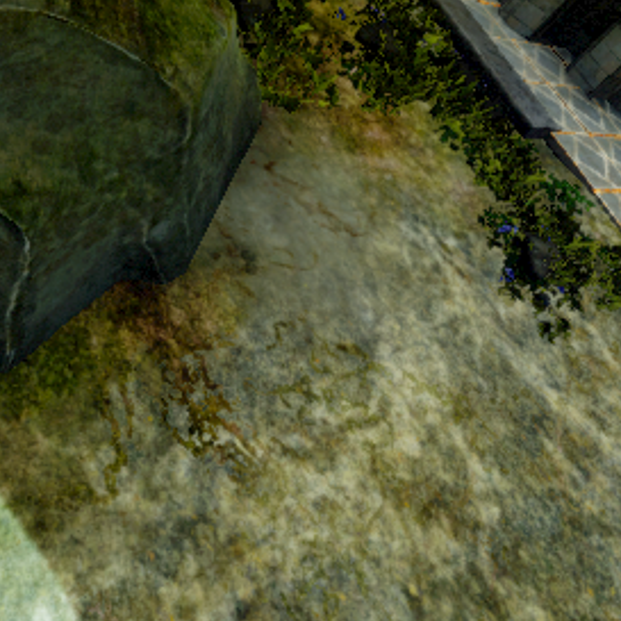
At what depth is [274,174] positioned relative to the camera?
26.3 feet

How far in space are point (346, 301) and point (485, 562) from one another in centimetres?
247

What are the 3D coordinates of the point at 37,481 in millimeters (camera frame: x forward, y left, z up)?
(5074, 1873, -1114)

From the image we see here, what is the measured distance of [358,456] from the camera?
6.76 m

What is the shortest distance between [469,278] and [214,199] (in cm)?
344

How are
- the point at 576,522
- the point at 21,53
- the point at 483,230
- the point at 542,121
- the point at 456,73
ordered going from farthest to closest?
1. the point at 542,121
2. the point at 456,73
3. the point at 483,230
4. the point at 576,522
5. the point at 21,53

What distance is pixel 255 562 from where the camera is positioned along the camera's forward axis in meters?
5.75

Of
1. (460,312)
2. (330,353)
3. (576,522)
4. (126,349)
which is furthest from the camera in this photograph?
(460,312)

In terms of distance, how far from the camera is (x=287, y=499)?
20.2 feet

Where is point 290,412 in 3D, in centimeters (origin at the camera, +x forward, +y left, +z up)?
(657, 22, -80)

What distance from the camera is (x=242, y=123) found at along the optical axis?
749 cm

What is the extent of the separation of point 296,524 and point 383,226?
371 cm

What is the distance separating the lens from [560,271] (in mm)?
9587

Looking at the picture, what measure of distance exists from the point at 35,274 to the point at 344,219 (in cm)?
423

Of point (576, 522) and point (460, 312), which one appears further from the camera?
point (460, 312)

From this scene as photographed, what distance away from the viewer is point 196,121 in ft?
18.0

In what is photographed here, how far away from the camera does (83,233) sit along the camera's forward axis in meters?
5.01

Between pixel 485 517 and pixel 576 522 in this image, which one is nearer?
pixel 485 517

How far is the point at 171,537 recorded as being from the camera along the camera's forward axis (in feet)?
17.9

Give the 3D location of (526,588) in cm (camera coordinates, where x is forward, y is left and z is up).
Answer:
(710, -172, -218)

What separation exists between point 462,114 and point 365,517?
250 inches

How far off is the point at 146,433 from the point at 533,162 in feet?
23.1
